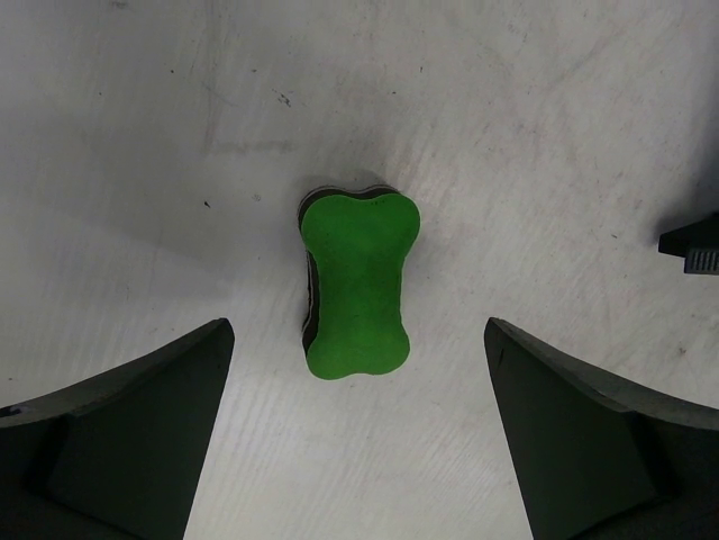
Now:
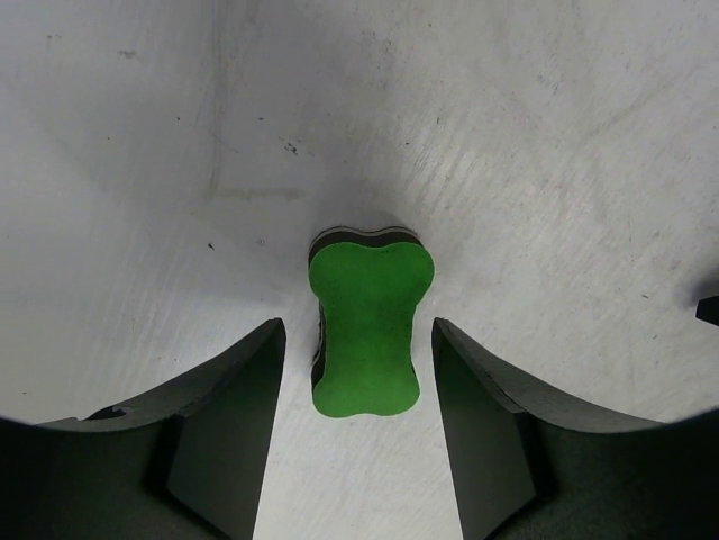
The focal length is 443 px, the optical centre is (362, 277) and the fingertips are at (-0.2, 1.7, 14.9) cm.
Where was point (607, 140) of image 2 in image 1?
[572, 85]
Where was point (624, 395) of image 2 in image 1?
[602, 335]
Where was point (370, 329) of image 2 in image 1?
[362, 284]
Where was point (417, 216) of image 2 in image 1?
[406, 165]
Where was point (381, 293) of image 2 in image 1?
[371, 245]
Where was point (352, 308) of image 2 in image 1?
[344, 262]
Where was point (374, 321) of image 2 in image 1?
[366, 274]
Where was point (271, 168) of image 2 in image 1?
[265, 120]
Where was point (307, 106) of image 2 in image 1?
[298, 57]
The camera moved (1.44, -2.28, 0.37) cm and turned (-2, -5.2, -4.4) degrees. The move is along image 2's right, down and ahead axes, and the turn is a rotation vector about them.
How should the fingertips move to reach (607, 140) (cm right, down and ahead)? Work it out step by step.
Match in image 1: (572, 85)
Lens distortion: small
Corrected for the turn = (572, 85) rotated by (2, 5.2, 4.4) degrees = (644, 75)
Parallax in y = 75 − 140 = -65 px
Pixels from centre = 75 − 277 = -202 px
Depth = (focal length × move down − pixels from centre × move ahead) ÷ parallax = (443 × (-2.28) − (-202) × 0.37) ÷ (-65) = (-1010.04 − (-74.74)) ÷ (-65) = -935.3 ÷ (-65) = 14.4 cm
Right of the camera = (x − centre x) × depth ÷ focal length = (607 − 362) × 14.4 ÷ 443 = 8.0 cm
Down from the camera = (y − centre y) × depth ÷ focal length = (140 − 277) × 14.4 ÷ 443 = -4.5 cm
Offset = (right, down, depth) − fingertips = (8.0, -4.5, 14.4) − (-0.2, 1.7, 14.9) = (8.2, -6.2, -0.5) cm
Would the fingertips close on that exact spot? no
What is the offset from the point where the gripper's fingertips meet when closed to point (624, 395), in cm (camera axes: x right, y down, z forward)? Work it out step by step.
Match in image 1: (602, 335)
Lens distortion: small
Corrected for the turn = (602, 335) rotated by (2, 5.2, 4.4) degrees = (651, 343)
Parallax in y = 343 − 395 = -52 px
Pixels from centre = 343 − 277 = 66 px
Depth = (focal length × move down − pixels from centre × move ahead) ÷ parallax = (443 × (-2.28) − 66 × 0.37) ÷ (-52) = (-1010.04 − 24.42) ÷ (-52) = -1034.46 ÷ (-52) = 19.9 cm
Right of the camera ≈ 12.0 cm
Down from the camera ≈ 5.4 cm
Offset = (right, down, depth) − fingertips = (12.0, 5.4, 19.9) − (-0.2, 1.7, 14.9) = (12.2, 3.7, 5.0) cm
Would the fingertips close on that exact spot? no
